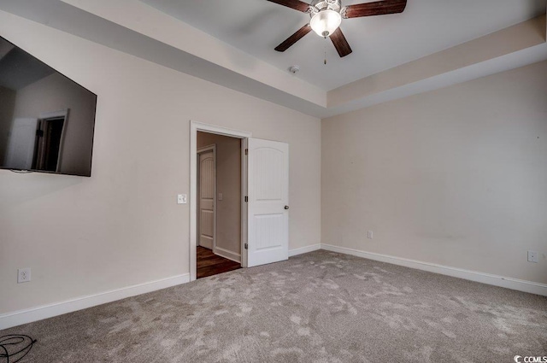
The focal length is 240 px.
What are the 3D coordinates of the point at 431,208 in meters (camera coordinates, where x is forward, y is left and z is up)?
(3.71, -2.42, -0.42)

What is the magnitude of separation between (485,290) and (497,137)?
1964 mm

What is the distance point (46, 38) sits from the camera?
2.34 m

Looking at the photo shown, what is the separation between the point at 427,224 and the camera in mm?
3736

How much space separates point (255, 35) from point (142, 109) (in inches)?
64.2

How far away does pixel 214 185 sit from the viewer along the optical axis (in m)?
4.81

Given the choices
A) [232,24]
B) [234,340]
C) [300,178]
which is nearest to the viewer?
[234,340]

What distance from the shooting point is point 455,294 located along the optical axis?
2848 mm

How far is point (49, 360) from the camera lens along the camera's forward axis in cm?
170

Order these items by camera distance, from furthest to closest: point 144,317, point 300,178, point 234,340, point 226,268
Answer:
point 300,178 > point 226,268 > point 144,317 > point 234,340

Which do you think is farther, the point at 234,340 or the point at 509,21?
the point at 509,21

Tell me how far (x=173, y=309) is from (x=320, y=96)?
393 cm

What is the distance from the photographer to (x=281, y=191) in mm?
4324

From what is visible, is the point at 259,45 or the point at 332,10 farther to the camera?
the point at 259,45

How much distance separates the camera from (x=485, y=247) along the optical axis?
324cm

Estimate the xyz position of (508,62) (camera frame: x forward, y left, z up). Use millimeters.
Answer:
(2938, -2855, 1441)

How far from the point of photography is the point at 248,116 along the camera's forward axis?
3.97 meters

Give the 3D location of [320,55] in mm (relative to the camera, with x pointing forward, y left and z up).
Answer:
(3344, -655, 1734)

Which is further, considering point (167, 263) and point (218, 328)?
point (167, 263)

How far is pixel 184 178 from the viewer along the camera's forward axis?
3.25 metres

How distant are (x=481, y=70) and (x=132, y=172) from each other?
4.53 meters

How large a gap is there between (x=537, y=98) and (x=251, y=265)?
4.34 m

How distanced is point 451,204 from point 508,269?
3.21 feet
